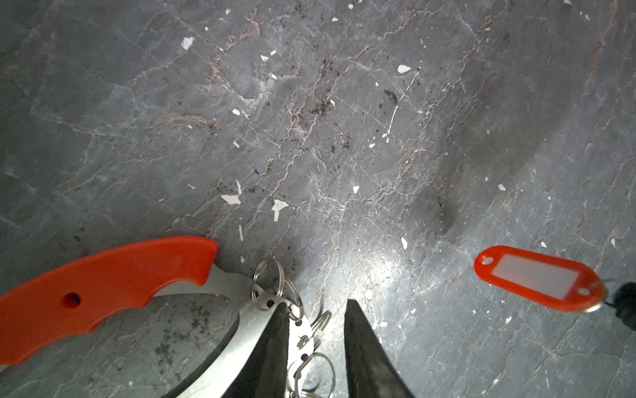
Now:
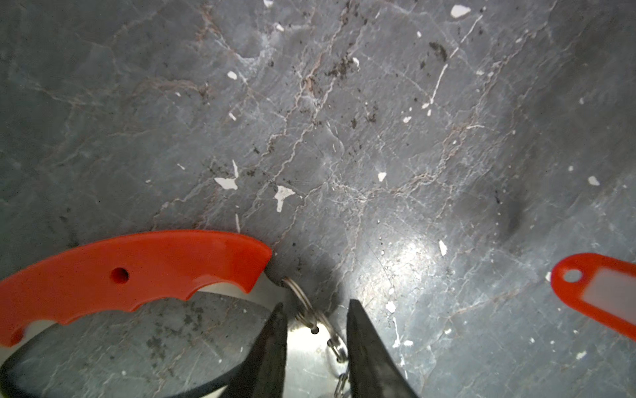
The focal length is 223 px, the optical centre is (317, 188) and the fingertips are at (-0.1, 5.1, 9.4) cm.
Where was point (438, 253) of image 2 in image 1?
[401, 248]
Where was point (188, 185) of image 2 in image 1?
[198, 202]
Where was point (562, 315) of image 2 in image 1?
[492, 289]
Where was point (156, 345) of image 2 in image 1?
[164, 352]
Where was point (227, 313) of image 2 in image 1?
[231, 314]
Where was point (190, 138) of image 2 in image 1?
[200, 162]
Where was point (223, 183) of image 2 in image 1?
[228, 199]
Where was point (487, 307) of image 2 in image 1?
[440, 288]
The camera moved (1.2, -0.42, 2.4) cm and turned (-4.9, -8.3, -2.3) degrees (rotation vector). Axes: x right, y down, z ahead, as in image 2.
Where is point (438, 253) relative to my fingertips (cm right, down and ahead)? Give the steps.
In image 1: (401, 248)
Lens distortion: small
Corrected for the turn = (401, 248) rotated by (4.9, 8.3, 2.3) degrees = (436, 235)
Parallax in y = 235 - 253 = -18 px
Pixels from centre = 235 - 188 = 47 px
Depth = (focal length × move down - pixels from centre × move ahead) / parallax = (223 × (-0.42) - 47 × 2.4) / (-18) = (-93.66 - 112.8) / (-18) = -206.46 / (-18) = 11.5 cm
Right of the camera ≈ 6.3 cm
Down from the camera ≈ 3.2 cm
Offset = (right, down, depth) - fingertips = (6.3, 3.2, 11.5) - (-0.1, 5.1, 9.4) = (6.4, -1.9, 2.1) cm
Would the fingertips close on that exact spot? no
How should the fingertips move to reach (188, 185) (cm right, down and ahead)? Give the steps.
In image 1: (198, 202)
Lens distortion: small
Corrected for the turn = (198, 202) rotated by (4.9, 8.3, 2.3) degrees = (237, 179)
Parallax in x = 237 - 188 = 49 px
Pixels from centre = 237 - 317 = -80 px
Depth = (focal length × move right - pixels from centre × move ahead) / parallax = (223 × 1.2 - (-80) × 2.4) / 49 = (267.6 - (-192)) / 49 = 459.6 / 49 = 9.4 cm
Right of the camera = (x - centre x) × depth / focal length = (188 - 317) × 9.4 / 223 = -5.4 cm
Down from the camera = (y - centre y) × depth / focal length = (185 - 188) × 9.4 / 223 = -0.1 cm
Offset = (right, down, depth) - fingertips = (-5.4, -0.1, 9.4) - (-0.1, 5.1, 9.4) = (-5.3, -5.2, 0.0) cm
Would the fingertips close on that exact spot? no
